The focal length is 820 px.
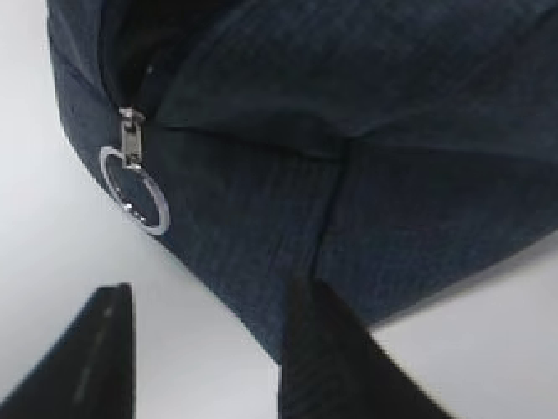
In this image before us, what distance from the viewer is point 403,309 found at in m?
0.278

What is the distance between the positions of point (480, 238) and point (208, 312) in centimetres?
9.6

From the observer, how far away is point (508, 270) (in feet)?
1.013

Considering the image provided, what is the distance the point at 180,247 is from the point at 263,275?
0.031 metres

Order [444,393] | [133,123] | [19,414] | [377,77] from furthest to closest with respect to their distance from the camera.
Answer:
1. [444,393]
2. [133,123]
3. [377,77]
4. [19,414]

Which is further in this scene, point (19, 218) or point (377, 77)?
point (19, 218)

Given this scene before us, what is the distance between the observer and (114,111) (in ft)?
0.697

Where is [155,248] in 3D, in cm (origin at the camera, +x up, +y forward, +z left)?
(-1.5, 30.1, 4.6)

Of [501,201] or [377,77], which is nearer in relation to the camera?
[377,77]

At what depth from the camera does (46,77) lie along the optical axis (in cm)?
34.2

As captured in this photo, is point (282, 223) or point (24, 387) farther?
point (282, 223)

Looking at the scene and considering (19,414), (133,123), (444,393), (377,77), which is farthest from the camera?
(444,393)

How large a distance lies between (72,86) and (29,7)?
155 millimetres

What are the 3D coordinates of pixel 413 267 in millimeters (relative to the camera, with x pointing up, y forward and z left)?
(-17, 255, -41)

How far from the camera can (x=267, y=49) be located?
0.161m

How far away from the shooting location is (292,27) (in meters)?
0.158

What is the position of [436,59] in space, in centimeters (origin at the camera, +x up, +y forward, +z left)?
(2.7, 14.9, -2.8)

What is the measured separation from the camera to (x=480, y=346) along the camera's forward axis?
0.291 metres

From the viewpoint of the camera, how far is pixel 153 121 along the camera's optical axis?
0.681 feet

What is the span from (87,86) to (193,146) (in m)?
0.033

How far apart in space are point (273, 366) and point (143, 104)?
0.116m

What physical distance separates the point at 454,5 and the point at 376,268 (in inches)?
4.76

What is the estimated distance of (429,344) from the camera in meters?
0.290
